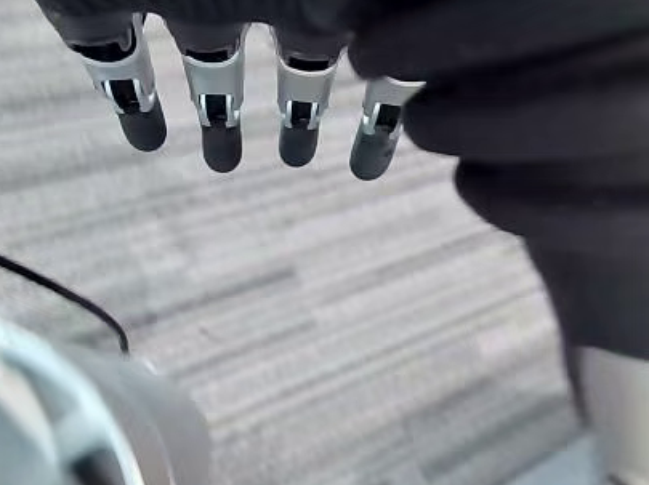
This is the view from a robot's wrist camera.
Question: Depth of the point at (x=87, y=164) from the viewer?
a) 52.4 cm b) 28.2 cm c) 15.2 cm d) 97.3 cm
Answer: a

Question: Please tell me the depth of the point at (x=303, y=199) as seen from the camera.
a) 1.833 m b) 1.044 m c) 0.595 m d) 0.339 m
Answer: c

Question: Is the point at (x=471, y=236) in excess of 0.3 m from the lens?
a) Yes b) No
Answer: a

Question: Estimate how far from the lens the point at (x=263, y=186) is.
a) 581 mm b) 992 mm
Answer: a

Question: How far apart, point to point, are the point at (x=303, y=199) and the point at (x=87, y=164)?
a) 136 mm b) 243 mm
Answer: b

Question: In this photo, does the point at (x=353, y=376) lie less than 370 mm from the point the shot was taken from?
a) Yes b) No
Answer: b

